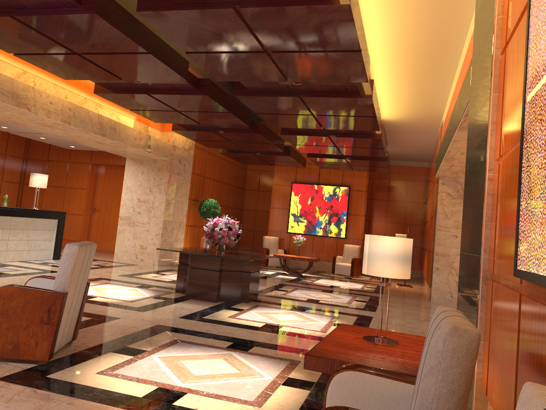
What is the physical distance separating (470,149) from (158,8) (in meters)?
3.33

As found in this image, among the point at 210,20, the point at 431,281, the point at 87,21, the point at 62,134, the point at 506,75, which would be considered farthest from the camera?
the point at 431,281

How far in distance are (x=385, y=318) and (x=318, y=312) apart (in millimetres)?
1066

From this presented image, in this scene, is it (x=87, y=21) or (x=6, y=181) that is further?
(x=6, y=181)

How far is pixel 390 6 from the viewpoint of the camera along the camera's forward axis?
5998 millimetres

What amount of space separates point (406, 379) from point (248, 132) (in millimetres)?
8589

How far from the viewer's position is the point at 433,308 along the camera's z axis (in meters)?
9.18

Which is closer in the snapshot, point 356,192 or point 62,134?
point 62,134

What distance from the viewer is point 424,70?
8.11m

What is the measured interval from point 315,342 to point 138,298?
9.97 feet

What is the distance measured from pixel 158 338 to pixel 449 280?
7.26 metres

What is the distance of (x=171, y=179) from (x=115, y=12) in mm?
7444

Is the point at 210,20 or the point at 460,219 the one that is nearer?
the point at 210,20

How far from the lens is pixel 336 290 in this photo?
10595mm

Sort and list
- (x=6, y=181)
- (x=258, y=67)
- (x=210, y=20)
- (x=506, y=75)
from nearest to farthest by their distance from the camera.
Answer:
(x=506, y=75)
(x=210, y=20)
(x=258, y=67)
(x=6, y=181)

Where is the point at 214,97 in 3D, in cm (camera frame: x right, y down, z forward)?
(-99, -150, 798)

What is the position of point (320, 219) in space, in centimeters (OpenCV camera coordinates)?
(159, 110, 1574)

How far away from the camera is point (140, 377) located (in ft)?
12.1

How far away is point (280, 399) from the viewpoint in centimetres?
349

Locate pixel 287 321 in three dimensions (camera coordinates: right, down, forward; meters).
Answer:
(0.19, 1.85, 6.47)

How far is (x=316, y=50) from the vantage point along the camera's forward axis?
213 inches

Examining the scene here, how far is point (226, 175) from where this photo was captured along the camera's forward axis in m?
17.0

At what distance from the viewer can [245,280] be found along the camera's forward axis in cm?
775
